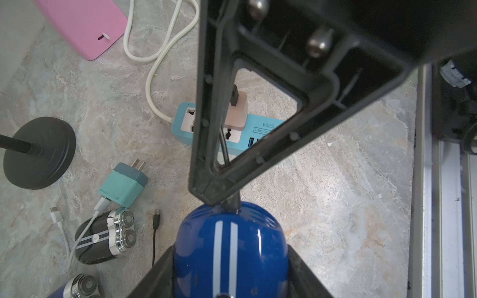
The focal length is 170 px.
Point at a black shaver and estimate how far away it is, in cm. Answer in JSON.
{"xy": [103, 237], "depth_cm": 19.9}
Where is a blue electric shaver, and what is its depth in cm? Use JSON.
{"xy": [230, 247], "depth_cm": 6.7}
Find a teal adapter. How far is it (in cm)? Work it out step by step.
Location: (121, 185)
Edges: (112, 171), (140, 191)
Span in pixels = √((140 − 112)² + (191 − 171)²) = 34 px
Real span ≈ 4.3 cm
Distance = focal length × real span ÷ span in pixels = 170 × 4.3 ÷ 34 = 21.5 cm
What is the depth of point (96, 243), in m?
0.199
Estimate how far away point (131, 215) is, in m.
0.220
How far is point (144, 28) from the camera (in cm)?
31.1
